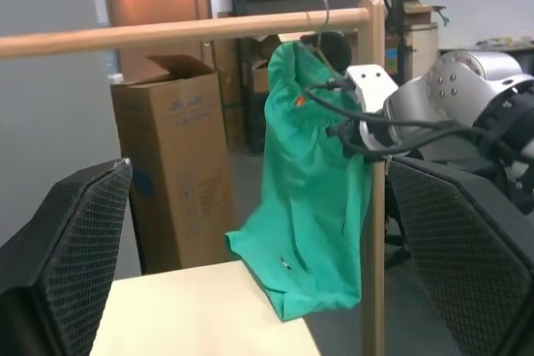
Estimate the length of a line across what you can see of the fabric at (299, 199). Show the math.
Real size: about 29.3 cm
Edge pixels: (288, 319), (314, 54)
Size in the image = sqrt((314 - 288)^2 + (319 - 54)^2) = 266 px
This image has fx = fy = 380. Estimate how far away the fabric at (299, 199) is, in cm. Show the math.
Depth = focal length * real size / size in the image = 380 * 29.3 / 266 = 41.9 cm
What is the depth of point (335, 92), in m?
0.432
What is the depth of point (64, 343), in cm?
6.4
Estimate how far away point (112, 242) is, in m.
0.086
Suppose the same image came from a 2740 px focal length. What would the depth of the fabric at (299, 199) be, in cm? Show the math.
Depth = focal length * real size / size in the image = 2740 * 29.3 / 266 = 301.8 cm
